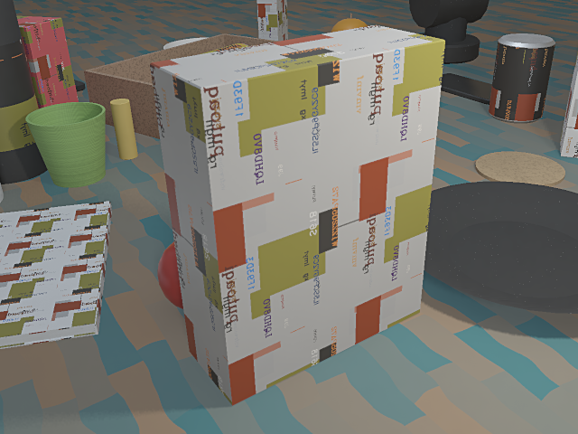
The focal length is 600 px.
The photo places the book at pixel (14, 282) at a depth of 50.0 cm.
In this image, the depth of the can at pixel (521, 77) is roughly 80.2 cm.
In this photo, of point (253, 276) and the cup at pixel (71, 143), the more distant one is the cup at pixel (71, 143).
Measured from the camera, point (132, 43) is 137.2 cm away.
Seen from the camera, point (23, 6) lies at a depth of 191.1 cm.
